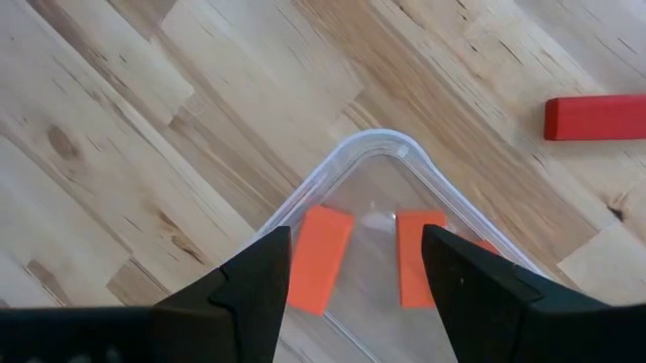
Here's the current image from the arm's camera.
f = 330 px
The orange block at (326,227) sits 9.5 centimetres from the gripper's fingertips.
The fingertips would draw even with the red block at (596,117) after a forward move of 8.9 centimetres.
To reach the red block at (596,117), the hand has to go right.
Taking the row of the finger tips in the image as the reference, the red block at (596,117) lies above it.
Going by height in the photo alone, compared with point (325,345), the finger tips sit higher.
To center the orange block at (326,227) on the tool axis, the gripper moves 1.3 centimetres to the left and 4.2 centimetres down.
